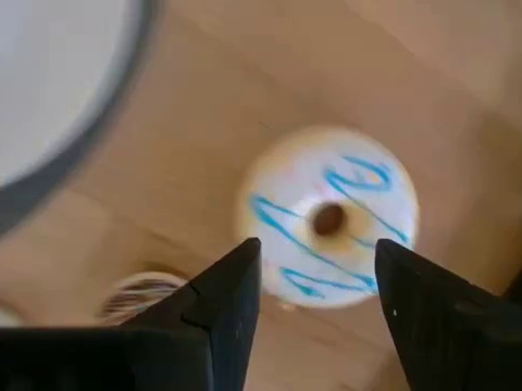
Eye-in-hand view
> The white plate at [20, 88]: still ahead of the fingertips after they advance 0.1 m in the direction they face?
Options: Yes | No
No
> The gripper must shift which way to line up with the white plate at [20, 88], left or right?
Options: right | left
left
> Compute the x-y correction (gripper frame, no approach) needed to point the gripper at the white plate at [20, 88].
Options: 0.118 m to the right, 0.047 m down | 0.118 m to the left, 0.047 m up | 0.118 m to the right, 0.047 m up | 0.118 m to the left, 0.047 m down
0.118 m to the left, 0.047 m up
